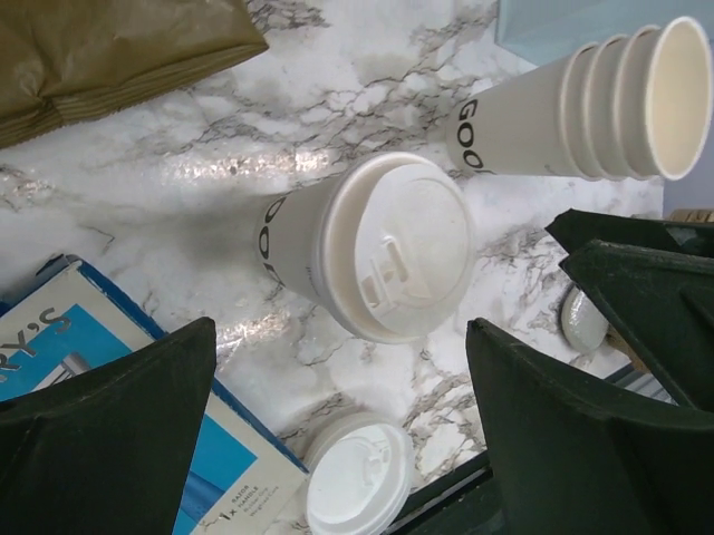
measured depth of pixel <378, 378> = 34.7 centimetres
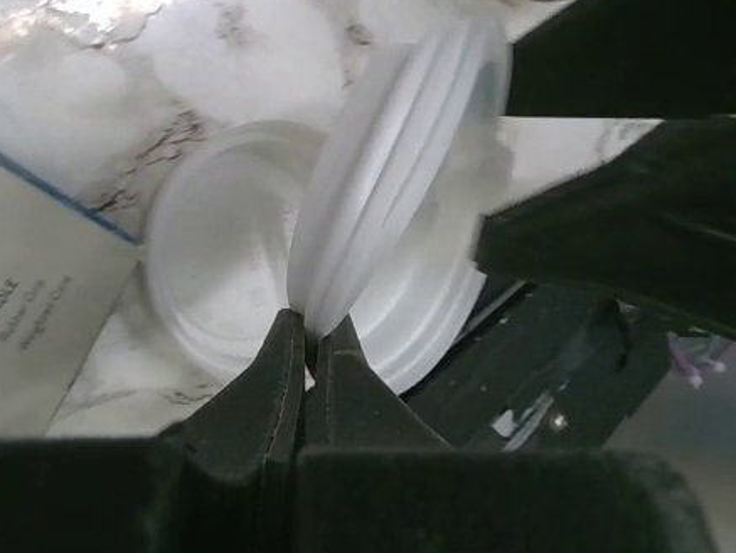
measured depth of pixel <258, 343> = 25.1 centimetres
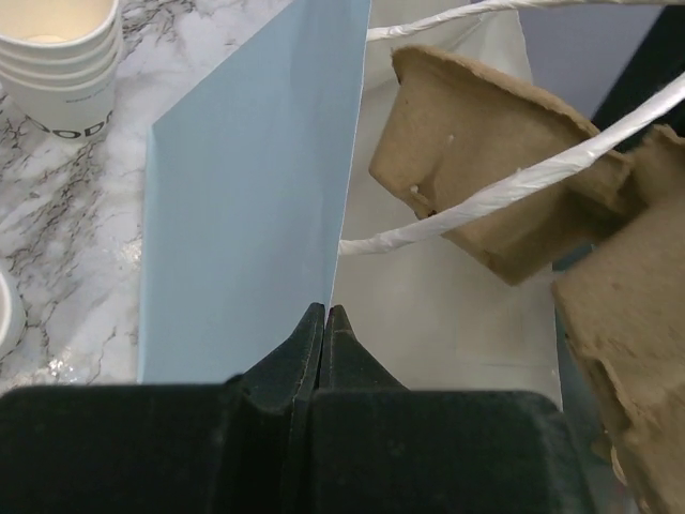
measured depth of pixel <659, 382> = 9.6 centimetres
